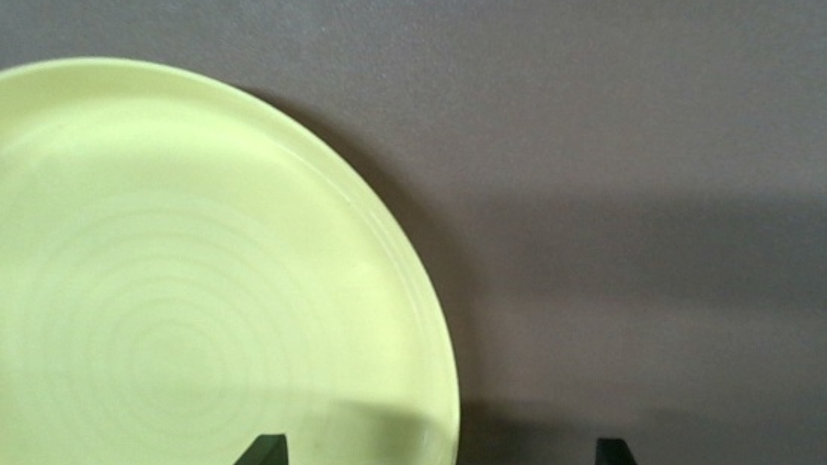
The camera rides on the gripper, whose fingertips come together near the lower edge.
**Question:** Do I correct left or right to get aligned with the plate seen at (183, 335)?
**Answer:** Should be left.

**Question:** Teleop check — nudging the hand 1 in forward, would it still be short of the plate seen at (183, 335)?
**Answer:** no

